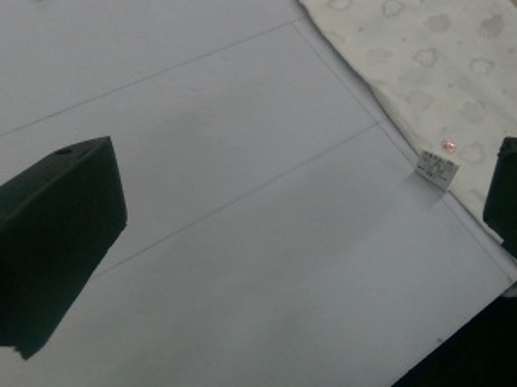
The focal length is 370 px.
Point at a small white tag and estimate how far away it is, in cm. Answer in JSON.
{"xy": [437, 168], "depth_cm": 18.7}
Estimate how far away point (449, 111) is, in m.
0.219
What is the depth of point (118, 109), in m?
0.202
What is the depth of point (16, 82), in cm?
20.3
